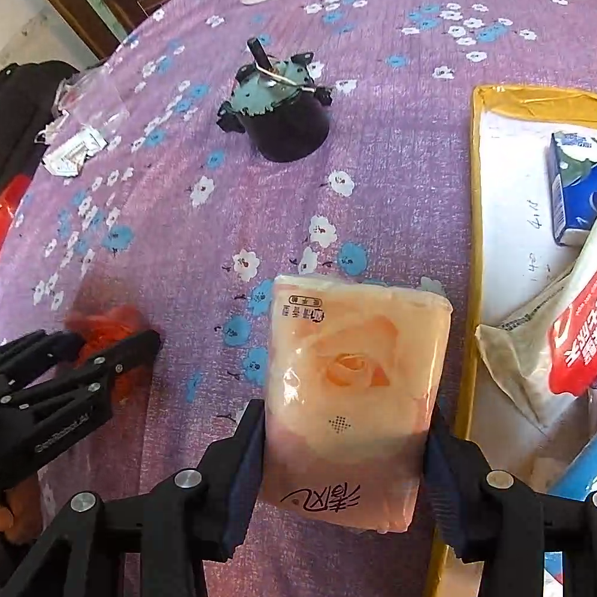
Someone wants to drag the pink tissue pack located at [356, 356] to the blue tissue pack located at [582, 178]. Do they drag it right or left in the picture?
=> right
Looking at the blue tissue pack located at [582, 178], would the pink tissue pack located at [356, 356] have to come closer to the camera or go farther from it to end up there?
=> farther
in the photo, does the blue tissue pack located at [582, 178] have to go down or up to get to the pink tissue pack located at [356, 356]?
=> down
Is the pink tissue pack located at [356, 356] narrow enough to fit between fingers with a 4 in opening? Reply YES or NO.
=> YES.
